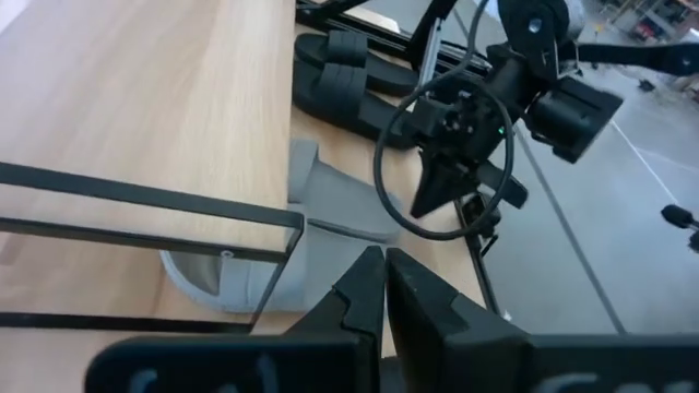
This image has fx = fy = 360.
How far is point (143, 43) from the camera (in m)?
0.28
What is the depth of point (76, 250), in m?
0.30
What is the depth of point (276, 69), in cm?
32.7
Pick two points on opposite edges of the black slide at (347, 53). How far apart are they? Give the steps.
Physical span ≈ 21.9 cm
Endpoints: (301, 34), (416, 82)
Span in the image = sqrt((416 - 301)^2 + (82 - 34)^2) = 125 px
